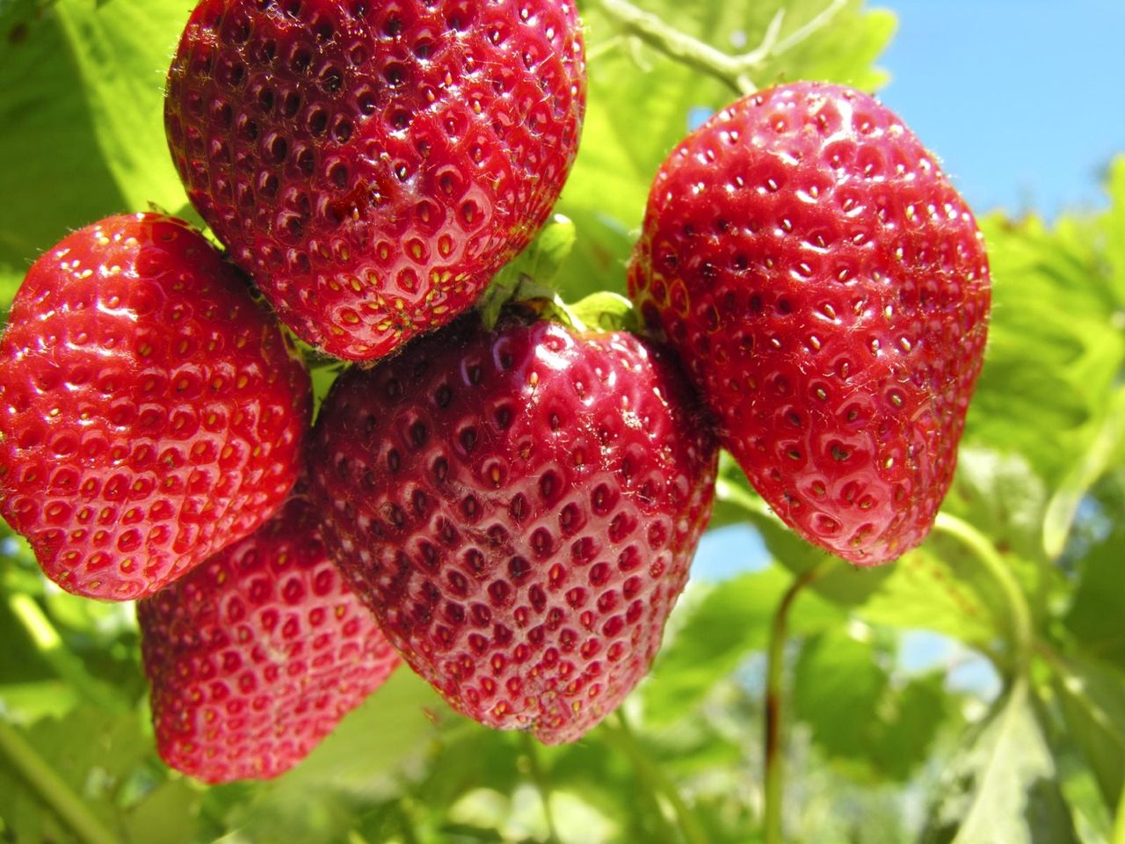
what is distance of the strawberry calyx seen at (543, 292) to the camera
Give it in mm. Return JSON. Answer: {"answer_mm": 147}
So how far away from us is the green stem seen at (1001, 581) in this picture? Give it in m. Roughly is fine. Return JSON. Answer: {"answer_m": 0.19}
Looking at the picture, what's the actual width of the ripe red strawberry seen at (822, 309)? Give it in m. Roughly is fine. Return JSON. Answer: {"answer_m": 0.03}
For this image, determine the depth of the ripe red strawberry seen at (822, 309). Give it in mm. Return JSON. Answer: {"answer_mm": 140}
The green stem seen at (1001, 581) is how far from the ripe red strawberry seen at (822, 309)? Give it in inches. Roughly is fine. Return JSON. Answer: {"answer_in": 3}
